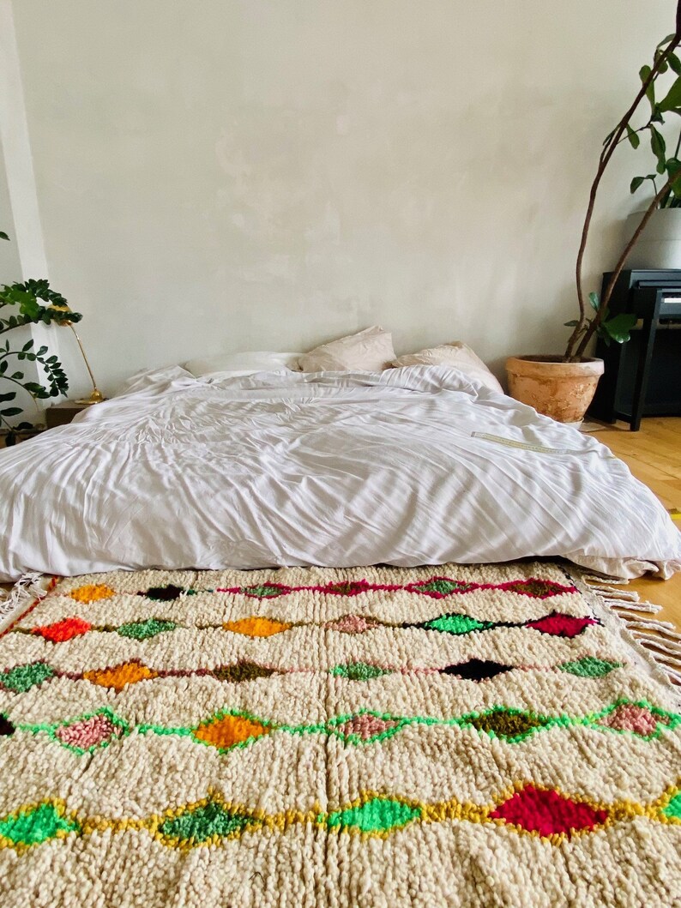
**Question:** Which object has the greater depth, the pillow near 242,363 or the olive green diamond motif near 204,824?
**Answer:** pillow

**Question:** Say the depth of the plant pot rim near 553,367. Report lengths in metres. Just the number.
**Answer:** 3.17

**Question:** Does the camera see the green diamond motif near 375,815 at a greater distance than the terracotta plant pot near 554,385?
**Answer:** No

